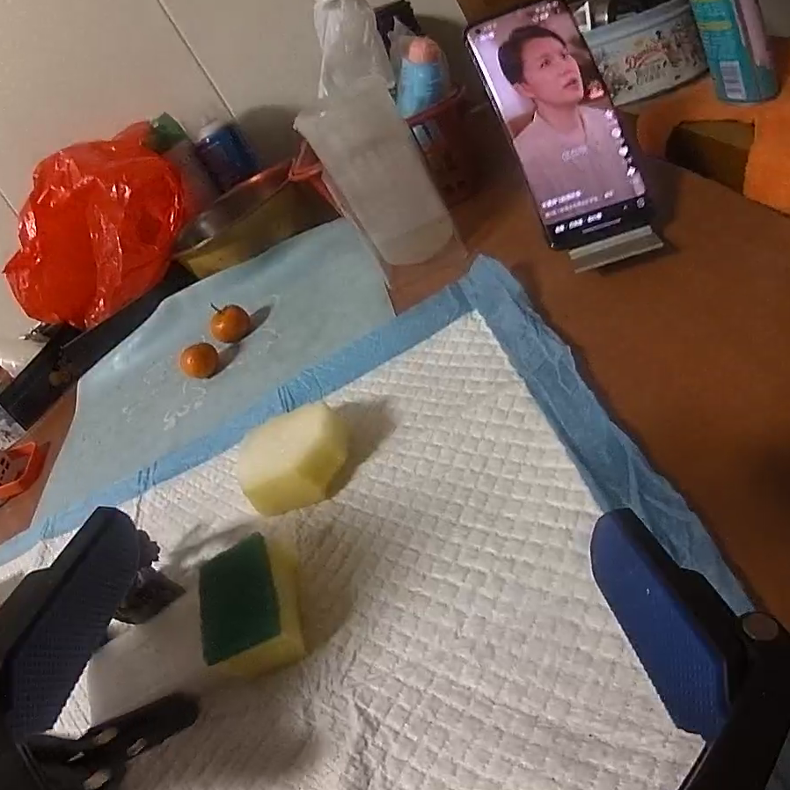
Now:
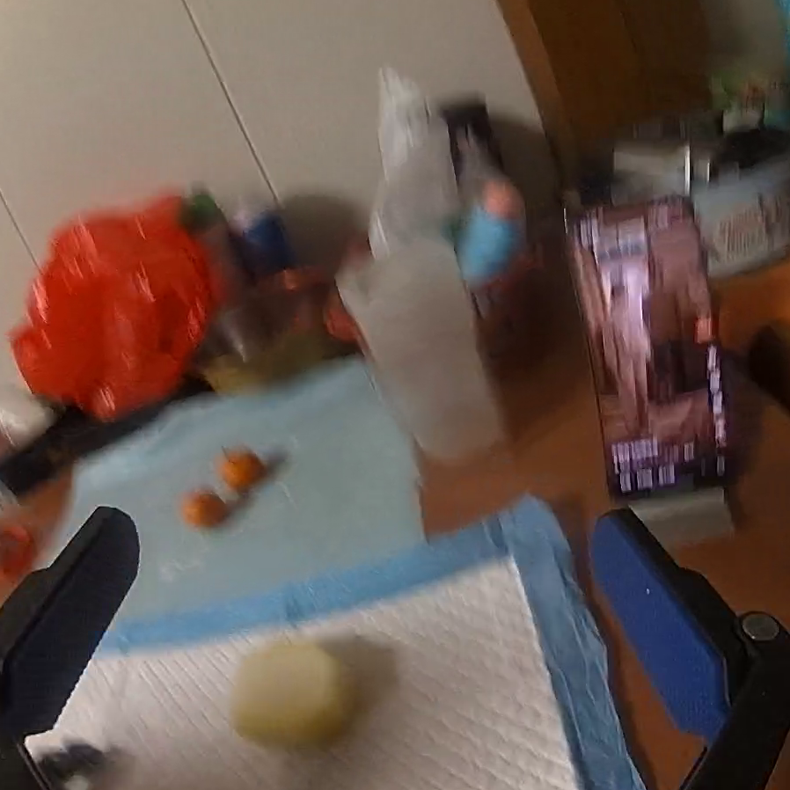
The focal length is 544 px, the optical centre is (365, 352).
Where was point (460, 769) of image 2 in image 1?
[458, 476]
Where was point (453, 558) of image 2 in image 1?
[423, 324]
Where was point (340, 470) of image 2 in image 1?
[317, 302]
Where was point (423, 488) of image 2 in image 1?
[392, 291]
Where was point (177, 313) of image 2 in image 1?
[155, 209]
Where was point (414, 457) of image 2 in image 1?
[381, 269]
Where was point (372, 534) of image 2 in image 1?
[352, 332]
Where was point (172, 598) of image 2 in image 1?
[178, 438]
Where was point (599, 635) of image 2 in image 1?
[563, 343]
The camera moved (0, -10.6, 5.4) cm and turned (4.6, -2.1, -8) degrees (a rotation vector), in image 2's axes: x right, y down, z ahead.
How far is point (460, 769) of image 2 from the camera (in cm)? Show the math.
Match in image 1: (458, 476)
Lens distortion: too large to triangulate
Depth ≈ 19.3 cm
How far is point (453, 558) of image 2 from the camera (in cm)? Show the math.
Match in image 1: (423, 324)
Lens distortion: too large to triangulate
Depth ≈ 30.6 cm
